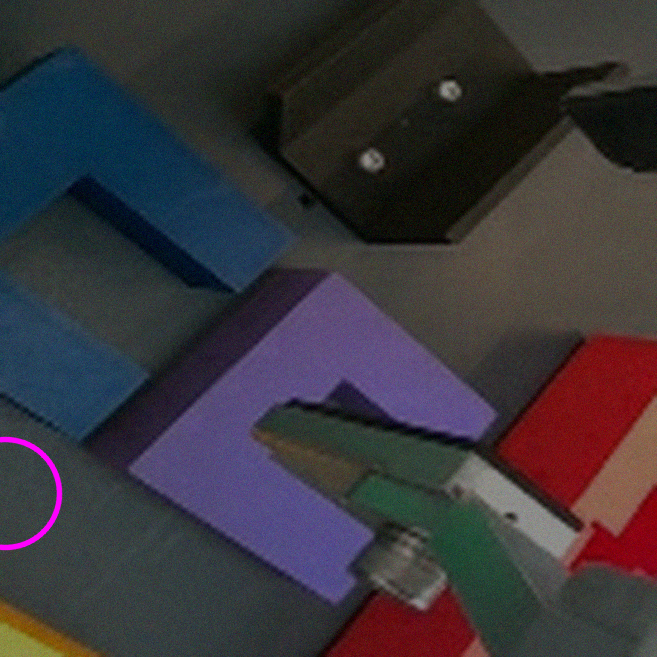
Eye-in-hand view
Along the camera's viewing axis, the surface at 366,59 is 316 mm out.
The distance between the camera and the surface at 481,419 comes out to 354 mm.
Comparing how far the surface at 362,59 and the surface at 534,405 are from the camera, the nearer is the surface at 362,59.
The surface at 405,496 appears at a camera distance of 119 mm.
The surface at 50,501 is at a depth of 300 mm.
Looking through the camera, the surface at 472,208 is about 313 mm away.
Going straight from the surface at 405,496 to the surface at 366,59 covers 243 mm.
